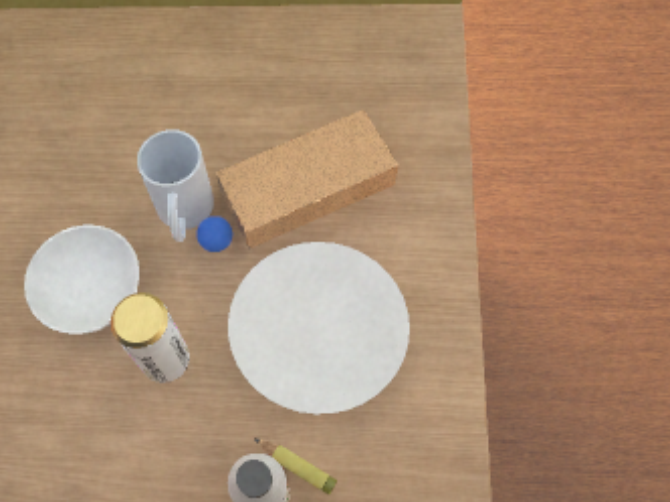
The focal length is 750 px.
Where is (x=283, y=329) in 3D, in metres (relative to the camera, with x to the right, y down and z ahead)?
(-0.055, 0.083, 0.794)

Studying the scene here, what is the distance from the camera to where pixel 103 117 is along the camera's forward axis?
2.962 ft

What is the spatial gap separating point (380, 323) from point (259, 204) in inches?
7.08

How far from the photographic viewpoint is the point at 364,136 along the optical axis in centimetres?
84.5

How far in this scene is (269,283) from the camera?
80.8 centimetres

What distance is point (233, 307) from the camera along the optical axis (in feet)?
2.59

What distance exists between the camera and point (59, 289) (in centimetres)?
80.5

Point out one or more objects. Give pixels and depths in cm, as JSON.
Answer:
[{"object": "box", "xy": [307, 178], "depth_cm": 82.2}, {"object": "mug", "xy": [170, 166], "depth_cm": 83.5}, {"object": "bowl", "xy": [81, 279], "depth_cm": 81.1}, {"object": "marker", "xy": [299, 466], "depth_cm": 72.5}]

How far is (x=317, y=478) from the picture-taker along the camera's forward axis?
72.2 centimetres

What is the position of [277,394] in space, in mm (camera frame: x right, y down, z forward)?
(-59, 144, 756)

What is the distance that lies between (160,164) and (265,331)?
22.0 cm

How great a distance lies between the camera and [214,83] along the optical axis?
925mm

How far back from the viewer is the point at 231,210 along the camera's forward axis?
0.84m
